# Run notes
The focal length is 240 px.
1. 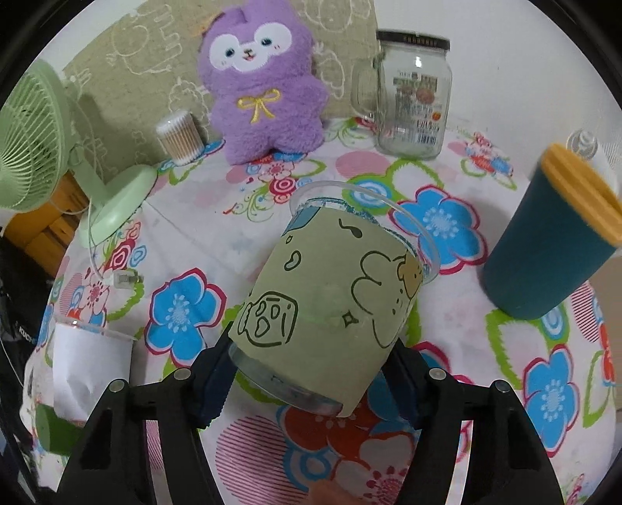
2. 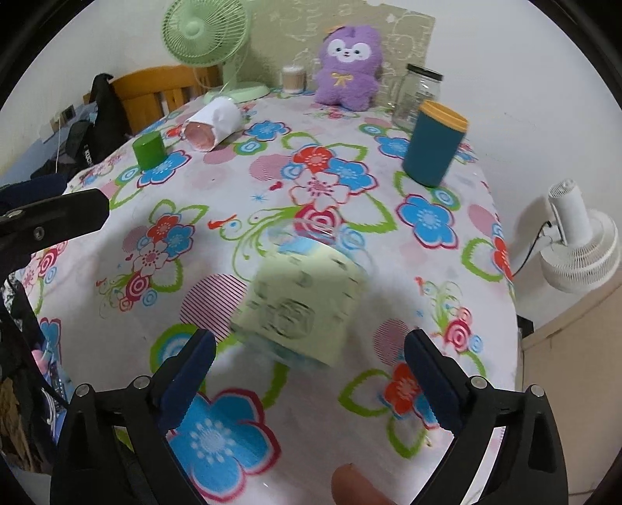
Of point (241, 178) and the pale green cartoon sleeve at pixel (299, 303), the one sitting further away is point (241, 178).
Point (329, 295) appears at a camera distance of 120mm.
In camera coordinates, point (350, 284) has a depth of 127mm.
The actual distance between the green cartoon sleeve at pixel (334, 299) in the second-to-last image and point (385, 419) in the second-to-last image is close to 91mm.
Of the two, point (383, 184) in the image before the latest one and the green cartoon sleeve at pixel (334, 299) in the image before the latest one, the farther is point (383, 184) in the image before the latest one.
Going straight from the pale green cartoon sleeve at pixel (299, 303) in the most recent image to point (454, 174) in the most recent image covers 363mm.
